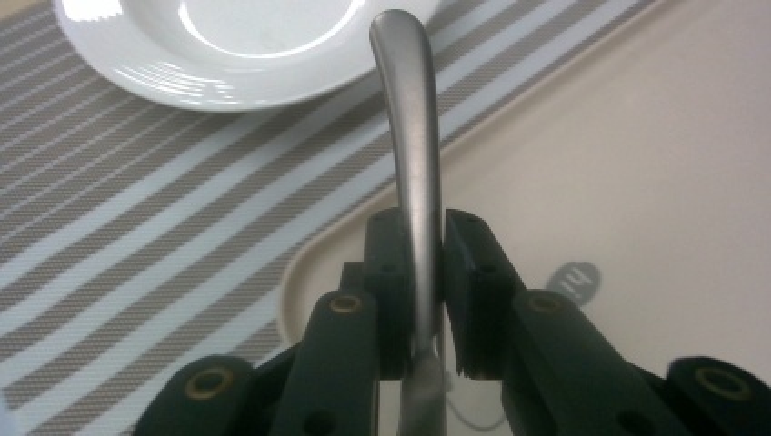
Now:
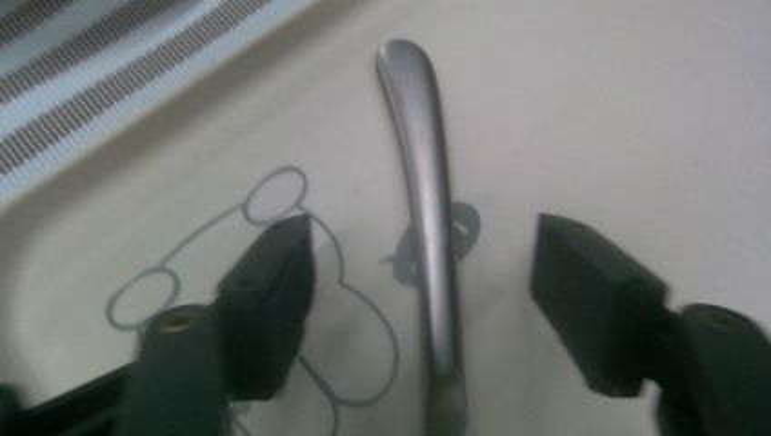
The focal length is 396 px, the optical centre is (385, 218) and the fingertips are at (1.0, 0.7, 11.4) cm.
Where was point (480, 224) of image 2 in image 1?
[600, 278]
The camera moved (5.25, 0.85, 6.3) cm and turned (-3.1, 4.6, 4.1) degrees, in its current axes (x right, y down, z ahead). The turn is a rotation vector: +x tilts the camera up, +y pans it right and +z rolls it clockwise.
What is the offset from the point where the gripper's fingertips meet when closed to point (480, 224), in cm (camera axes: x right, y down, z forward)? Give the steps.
Same point in image 1: (600, 278)
Lens distortion: small
Corrected for the turn = (600, 278) rotated by (3.1, -4.6, -4.1) degrees = (562, 241)
Parallax in x = 562 - 480 = 82 px
Pixels from centre = 562 - 385 = 177 px
Depth = (focal length * move right - pixels from centre * move ahead) / parallax = (396 * 5.25 - 177 * 6.3) / 82 = (2079 - 1115.1) / 82 = 963.9 / 82 = 11.8 cm
Right of the camera = (x - centre x) * depth / focal length = (480 - 385) * 11.8 / 396 = 2.8 cm
Down from the camera = (y - centre y) * depth / focal length = (224 - 218) * 11.8 / 396 = 0.2 cm
From the fingertips = (right, down, depth) - fingertips = (2.8, 0.2, 11.8) - (1.0, 0.7, 11.4) = (1.8, -0.5, 0.4) cm
Is that point where the fingertips would close? maybe
